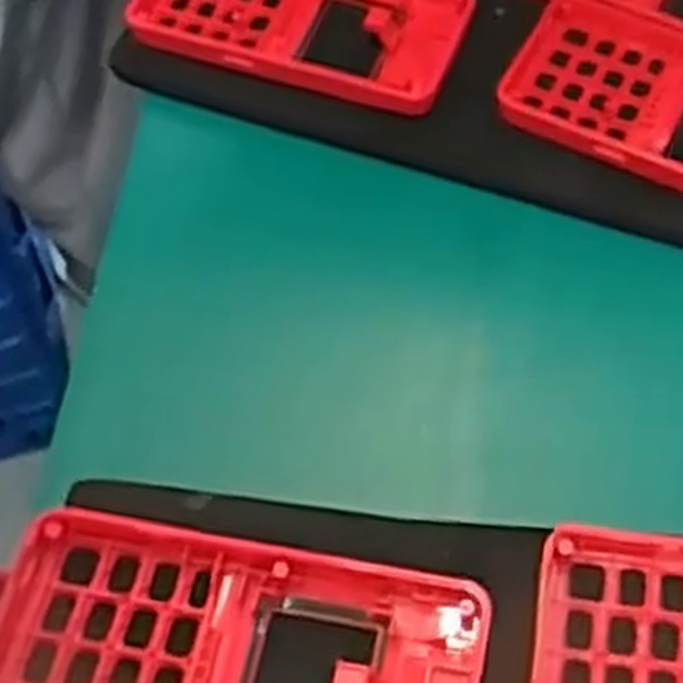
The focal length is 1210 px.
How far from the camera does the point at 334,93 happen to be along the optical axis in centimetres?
44.2

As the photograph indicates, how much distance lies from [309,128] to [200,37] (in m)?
0.056

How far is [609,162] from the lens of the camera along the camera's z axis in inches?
16.70

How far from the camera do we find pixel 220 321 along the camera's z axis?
1.100 metres

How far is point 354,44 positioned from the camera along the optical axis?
0.454 meters

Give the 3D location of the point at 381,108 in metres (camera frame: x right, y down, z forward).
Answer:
(0.015, -0.086, 0.440)

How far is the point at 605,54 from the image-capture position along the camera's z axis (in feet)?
1.473

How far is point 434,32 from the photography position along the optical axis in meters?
0.459

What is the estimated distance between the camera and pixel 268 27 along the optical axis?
465 mm

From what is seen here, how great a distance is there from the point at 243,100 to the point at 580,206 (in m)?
0.129

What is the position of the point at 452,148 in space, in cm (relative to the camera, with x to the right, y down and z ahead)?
(4.1, -7.1, 43.8)

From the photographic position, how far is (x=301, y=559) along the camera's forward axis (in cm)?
31.8

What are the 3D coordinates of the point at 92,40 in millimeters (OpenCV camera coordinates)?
(-161, -197, 796)

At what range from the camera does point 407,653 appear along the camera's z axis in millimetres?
316
